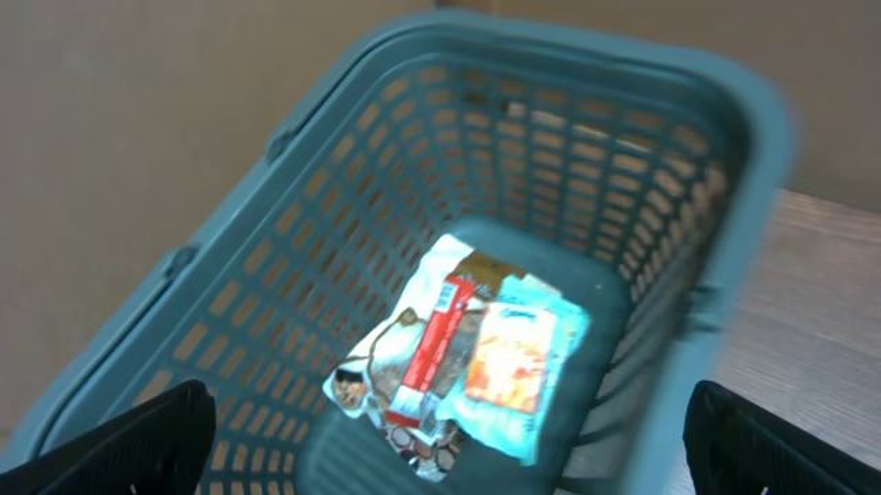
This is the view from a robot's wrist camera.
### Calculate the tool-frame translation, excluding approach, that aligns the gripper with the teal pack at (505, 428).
It's 47 millimeters right and 191 millimeters down in the gripper's frame.

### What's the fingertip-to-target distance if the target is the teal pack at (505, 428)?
Looks like 257 millimeters.

